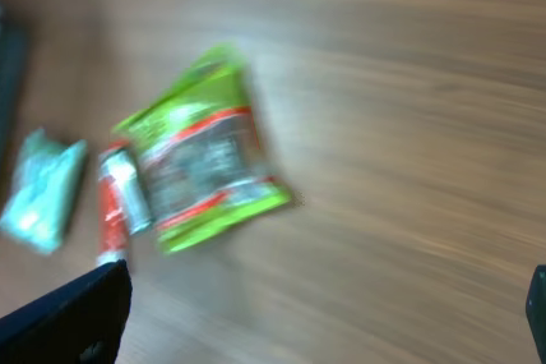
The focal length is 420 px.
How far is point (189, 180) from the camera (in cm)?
39.6
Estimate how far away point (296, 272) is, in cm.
38.3
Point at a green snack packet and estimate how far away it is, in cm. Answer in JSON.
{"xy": [212, 185], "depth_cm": 38.5}
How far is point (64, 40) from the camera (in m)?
0.539
